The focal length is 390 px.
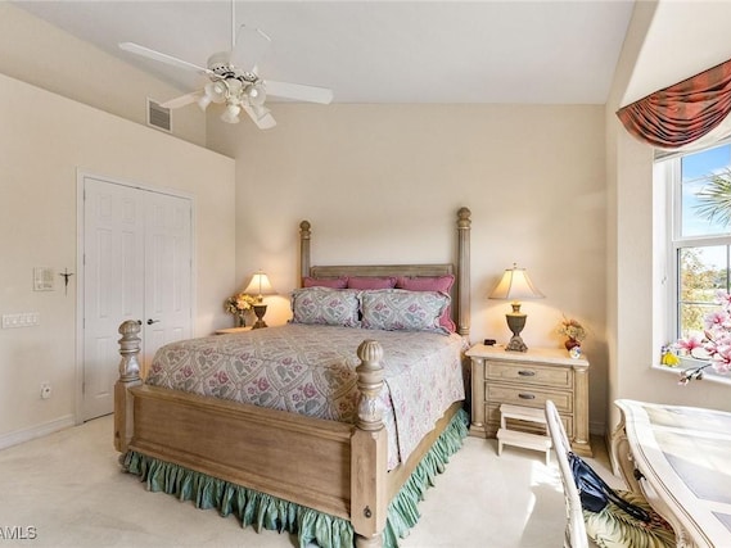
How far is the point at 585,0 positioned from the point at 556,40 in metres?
0.39

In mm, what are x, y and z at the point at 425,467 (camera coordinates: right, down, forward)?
(375, 1212, 2437)

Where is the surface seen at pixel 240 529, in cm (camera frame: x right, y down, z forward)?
(-66, 134, 203)

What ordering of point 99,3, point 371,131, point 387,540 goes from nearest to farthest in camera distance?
point 387,540, point 99,3, point 371,131

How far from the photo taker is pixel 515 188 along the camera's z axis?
3723 millimetres

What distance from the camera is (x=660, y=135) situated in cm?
252

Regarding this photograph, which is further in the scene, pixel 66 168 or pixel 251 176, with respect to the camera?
pixel 251 176

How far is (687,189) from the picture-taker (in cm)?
266

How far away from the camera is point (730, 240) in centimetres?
239

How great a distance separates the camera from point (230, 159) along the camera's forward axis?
4945mm

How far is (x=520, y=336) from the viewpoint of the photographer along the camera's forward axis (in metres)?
3.64

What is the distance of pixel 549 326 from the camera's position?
3.60 m

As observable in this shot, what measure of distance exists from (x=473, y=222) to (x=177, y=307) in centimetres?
336

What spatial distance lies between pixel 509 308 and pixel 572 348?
0.69m

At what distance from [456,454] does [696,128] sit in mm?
2628

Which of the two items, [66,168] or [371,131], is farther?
[371,131]

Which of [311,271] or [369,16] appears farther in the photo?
[311,271]

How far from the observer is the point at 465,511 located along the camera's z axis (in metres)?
2.22

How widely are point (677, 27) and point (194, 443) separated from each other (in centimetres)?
343

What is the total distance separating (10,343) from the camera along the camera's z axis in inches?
119

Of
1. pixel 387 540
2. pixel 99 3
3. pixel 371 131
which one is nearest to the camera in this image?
pixel 387 540

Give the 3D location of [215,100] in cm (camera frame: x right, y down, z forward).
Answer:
(-87, -100, 222)

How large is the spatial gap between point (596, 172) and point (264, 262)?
3650 millimetres
